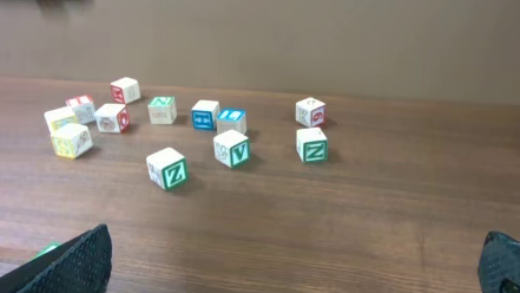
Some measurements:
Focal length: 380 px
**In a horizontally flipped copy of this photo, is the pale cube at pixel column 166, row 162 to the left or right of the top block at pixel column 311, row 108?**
right

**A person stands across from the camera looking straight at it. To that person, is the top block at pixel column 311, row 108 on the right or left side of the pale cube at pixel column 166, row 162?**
left

